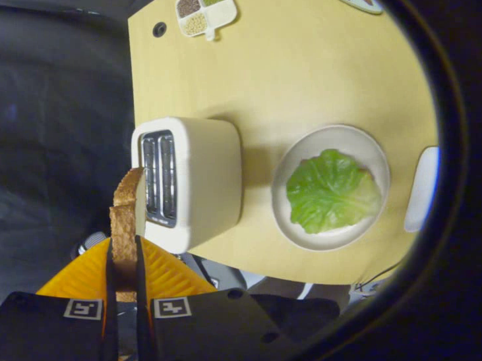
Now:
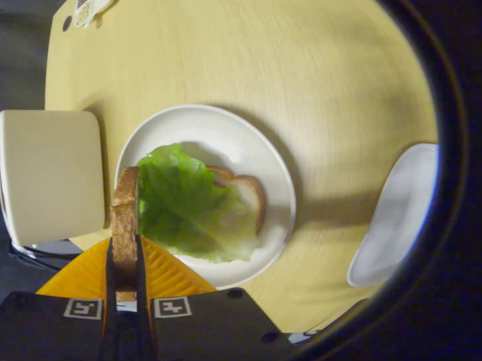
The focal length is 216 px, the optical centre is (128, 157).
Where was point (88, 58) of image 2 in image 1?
[209, 70]
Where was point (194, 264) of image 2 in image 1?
[327, 240]
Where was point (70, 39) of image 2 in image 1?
[176, 48]
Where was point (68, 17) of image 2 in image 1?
[160, 23]
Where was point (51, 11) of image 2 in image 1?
[126, 13]
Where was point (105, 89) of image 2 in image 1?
[240, 101]
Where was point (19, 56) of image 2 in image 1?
[91, 59]
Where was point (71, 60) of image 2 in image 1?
[180, 68]
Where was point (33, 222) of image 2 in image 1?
[204, 228]
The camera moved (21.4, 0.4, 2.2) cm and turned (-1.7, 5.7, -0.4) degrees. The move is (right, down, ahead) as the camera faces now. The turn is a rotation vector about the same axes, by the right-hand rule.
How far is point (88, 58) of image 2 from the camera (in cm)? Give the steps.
In image 1: (209, 70)
Lens distortion: too large to triangulate
Estimated depth ≈ 38.8 cm
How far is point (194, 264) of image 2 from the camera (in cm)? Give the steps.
In image 1: (327, 240)
Lens distortion: too large to triangulate
Estimated depth ≈ 21.3 cm
